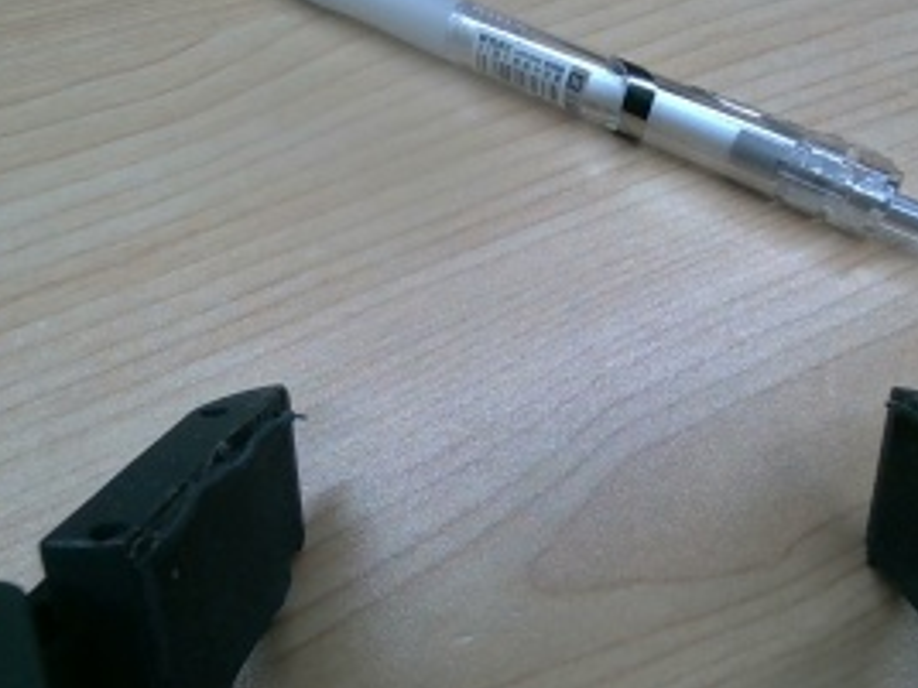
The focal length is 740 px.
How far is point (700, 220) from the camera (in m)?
0.128
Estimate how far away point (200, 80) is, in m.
0.145
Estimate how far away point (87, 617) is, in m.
0.061
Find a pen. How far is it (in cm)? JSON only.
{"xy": [792, 162], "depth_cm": 12.3}
